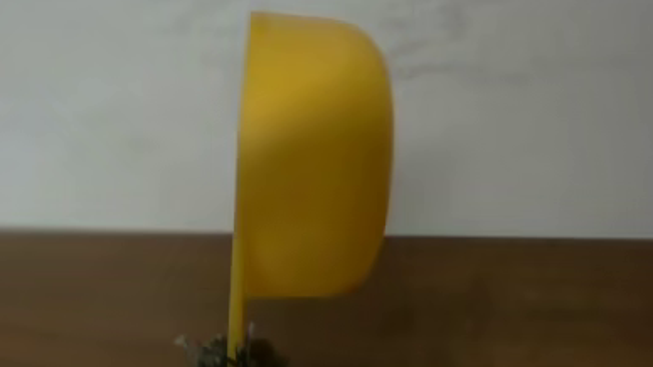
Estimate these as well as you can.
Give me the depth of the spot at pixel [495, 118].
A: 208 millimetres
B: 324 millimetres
B
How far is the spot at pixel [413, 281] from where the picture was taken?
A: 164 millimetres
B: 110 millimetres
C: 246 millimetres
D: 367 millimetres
D
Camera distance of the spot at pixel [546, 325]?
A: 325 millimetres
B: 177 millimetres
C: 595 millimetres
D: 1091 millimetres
A
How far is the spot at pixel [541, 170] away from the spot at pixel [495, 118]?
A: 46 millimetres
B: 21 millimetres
A
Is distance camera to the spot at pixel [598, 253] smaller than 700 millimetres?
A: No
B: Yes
B
